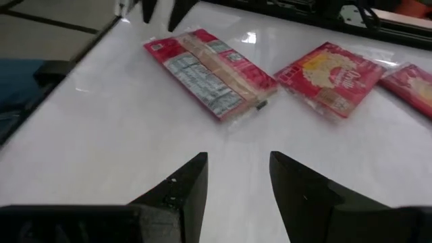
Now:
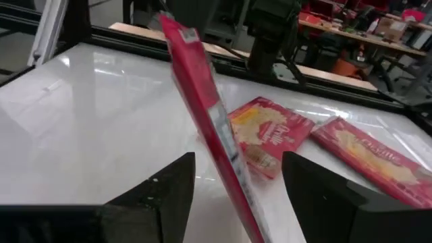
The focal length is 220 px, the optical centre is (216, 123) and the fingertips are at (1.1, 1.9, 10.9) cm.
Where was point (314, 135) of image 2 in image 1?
[384, 81]
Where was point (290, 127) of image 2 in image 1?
[360, 72]
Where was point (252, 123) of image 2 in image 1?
[323, 68]
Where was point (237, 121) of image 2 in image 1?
[308, 66]
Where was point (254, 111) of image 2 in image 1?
[323, 57]
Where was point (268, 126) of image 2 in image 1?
[338, 71]
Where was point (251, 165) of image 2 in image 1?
[325, 105]
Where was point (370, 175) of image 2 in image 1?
out of view
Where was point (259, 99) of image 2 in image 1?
[327, 45]
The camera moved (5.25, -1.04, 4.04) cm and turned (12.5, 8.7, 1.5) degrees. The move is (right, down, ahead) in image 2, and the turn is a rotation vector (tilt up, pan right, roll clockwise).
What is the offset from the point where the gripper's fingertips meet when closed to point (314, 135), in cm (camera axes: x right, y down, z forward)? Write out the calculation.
Match in image 1: (384, 81)
Lens distortion: small, but there's too little parallax to triangulate reliably
Estimated depth ≈ 32.3 cm
Right of the camera = (x - centre x) · depth / focal length = (314 - 216) · 32.3 / 220 = 14.4 cm
Down from the camera = (y - centre y) · depth / focal length = (135 - 123) · 32.3 / 220 = 1.8 cm
Offset = (right, down, depth) - fingertips = (14.4, 1.8, 32.3) - (1.1, 1.9, 10.9) = (13.3, -0.1, 21.4) cm
Between the fingers? no
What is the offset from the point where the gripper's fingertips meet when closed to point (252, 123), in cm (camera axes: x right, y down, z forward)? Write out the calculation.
Match in image 1: (323, 68)
Lens distortion: small
Corrected for the turn = (323, 68) rotated by (-12.5, -8.7, -1.5) degrees = (281, 117)
Parallax in x = 281 - 252 = 29 px
Pixels from centre = 281 - 216 = 65 px
Depth = (focal length · move right - pixels from centre · move ahead) / parallax = (220 · 5.25 - 65 · 4.04) / 29 = (1155 - 262.6) / 29 = 892.4 / 29 = 30.8 cm
Right of the camera = (x - centre x) · depth / focal length = (252 - 216) · 30.8 / 220 = 5.0 cm
Down from the camera = (y - centre y) · depth / focal length = (123 - 123) · 30.8 / 220 = 0.0 cm
Offset = (right, down, depth) - fingertips = (5.0, 0.0, 30.8) - (1.1, 1.9, 10.9) = (3.9, -1.9, 19.9) cm
Between the fingers? no
